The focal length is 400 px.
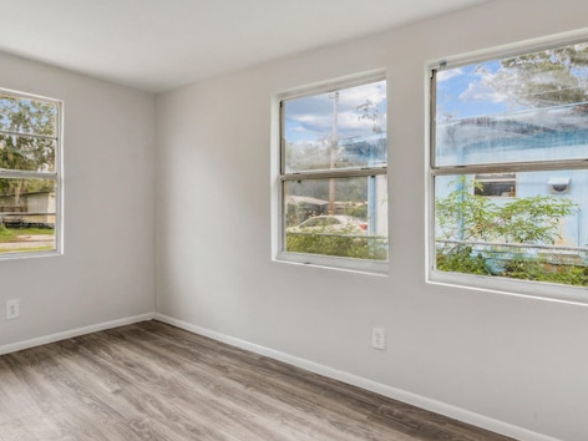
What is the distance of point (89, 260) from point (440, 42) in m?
3.42

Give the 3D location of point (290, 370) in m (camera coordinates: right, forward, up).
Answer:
(-0.03, 3.05, -1.13)

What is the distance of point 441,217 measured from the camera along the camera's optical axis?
2588 mm

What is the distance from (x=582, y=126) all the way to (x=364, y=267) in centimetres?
149

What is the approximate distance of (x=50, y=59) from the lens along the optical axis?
10.3 ft

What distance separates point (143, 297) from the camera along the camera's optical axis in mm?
4192

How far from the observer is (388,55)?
2.68 m

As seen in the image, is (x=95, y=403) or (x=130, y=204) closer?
(x=95, y=403)

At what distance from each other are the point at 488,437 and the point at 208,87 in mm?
3371

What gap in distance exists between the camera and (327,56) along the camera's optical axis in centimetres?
296

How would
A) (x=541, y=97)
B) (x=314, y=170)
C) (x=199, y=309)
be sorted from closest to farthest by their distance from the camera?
(x=541, y=97), (x=314, y=170), (x=199, y=309)

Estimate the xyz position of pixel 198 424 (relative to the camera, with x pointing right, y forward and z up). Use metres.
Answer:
(-0.54, 2.26, -1.15)

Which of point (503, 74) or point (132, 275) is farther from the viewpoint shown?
point (132, 275)

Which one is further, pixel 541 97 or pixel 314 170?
pixel 314 170

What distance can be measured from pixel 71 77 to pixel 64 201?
112 centimetres

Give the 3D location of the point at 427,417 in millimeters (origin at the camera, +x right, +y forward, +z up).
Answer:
(782, 2432, -1160)

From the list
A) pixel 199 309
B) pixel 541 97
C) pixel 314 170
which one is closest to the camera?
pixel 541 97

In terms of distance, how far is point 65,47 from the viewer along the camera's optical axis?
9.54 feet

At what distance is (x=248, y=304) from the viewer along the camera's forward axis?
3435 millimetres

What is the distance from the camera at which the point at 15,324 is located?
10.4 ft

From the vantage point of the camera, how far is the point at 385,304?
2.70 metres

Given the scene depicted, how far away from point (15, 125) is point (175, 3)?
6.36 ft

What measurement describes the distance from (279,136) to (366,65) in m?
0.92
